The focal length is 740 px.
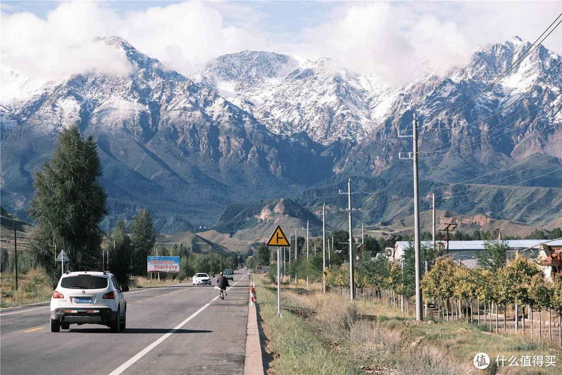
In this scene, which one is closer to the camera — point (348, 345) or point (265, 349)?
point (265, 349)

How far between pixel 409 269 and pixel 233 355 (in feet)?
107

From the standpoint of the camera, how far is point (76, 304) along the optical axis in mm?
22172

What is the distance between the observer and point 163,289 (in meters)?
69.6

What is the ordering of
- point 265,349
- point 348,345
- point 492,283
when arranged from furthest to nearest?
point 492,283 > point 348,345 > point 265,349

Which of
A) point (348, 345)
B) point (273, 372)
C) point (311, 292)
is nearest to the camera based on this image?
point (273, 372)

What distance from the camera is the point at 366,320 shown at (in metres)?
36.6

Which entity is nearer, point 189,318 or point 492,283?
point 189,318

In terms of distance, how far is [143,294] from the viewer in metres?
54.9

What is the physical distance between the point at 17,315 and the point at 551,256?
153ft

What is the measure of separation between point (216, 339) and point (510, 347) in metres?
10.7

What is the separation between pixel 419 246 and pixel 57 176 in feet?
119

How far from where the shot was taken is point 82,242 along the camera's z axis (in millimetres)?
62000

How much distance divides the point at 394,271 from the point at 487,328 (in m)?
18.5

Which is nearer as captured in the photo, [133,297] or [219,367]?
[219,367]

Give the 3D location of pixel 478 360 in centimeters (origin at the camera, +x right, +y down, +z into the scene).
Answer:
(621, 543, 2327)

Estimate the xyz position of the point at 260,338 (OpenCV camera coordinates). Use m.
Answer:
(-0.60, 4.54, 22.28)

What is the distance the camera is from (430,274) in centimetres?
4525

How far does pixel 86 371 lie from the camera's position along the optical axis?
592 inches

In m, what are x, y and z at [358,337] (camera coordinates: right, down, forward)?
(2.78, 5.37, 26.47)

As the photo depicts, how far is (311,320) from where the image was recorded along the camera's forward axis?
35.5m

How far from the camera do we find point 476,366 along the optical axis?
21.7 metres

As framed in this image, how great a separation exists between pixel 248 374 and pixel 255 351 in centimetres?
352
